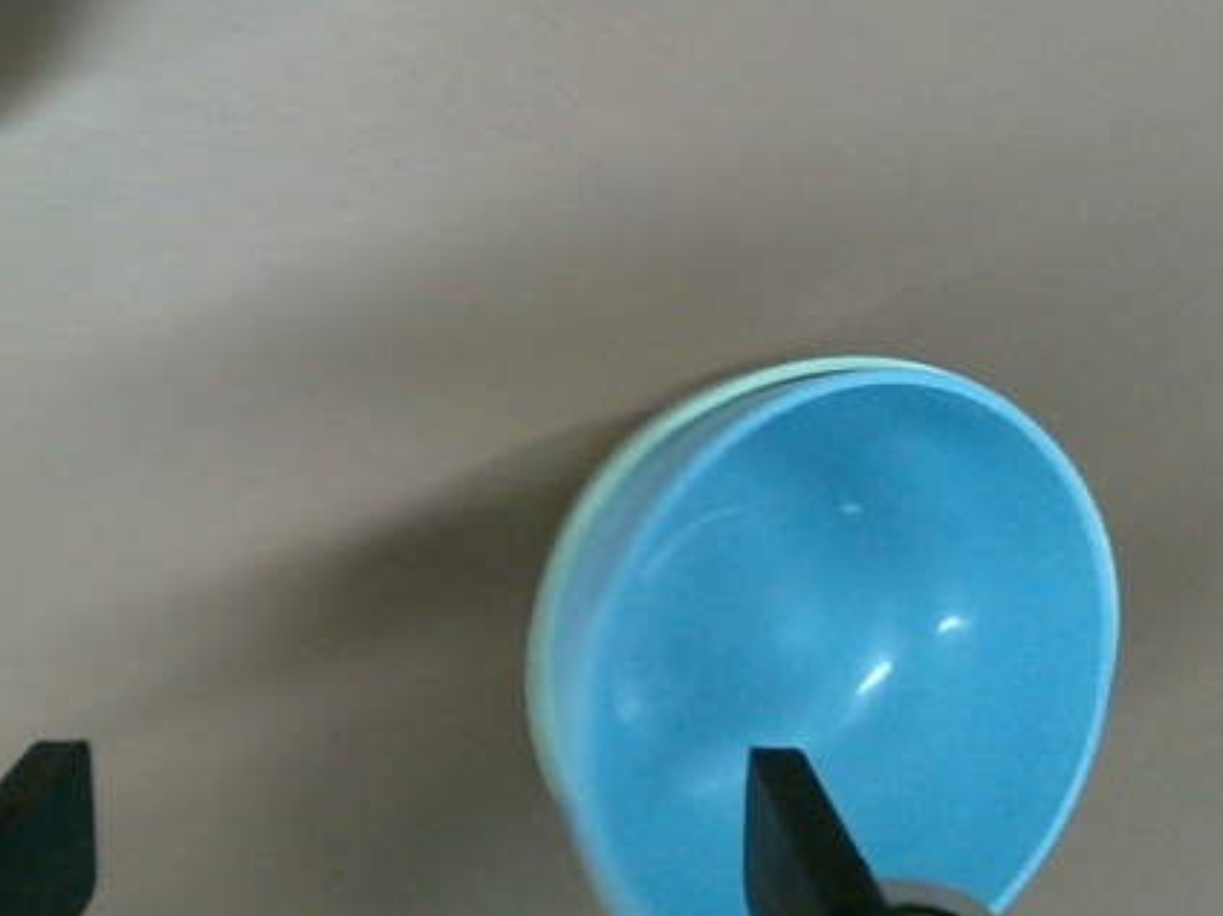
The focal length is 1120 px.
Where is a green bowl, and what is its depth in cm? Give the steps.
Pixel: (565, 602)
Edge pixels: (545, 769), (1108, 551)
Size in the image = sqrt((1108 - 545)**2 + (769 - 551)**2) = 604 px
Physical size ~ 13.5 cm
Distance from the camera = focal length * physical size / size in the image = 1120 * 13.5 / 604 = 25.0 cm
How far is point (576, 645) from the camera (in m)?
0.243
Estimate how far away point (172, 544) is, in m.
0.279
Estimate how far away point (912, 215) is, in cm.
28.7
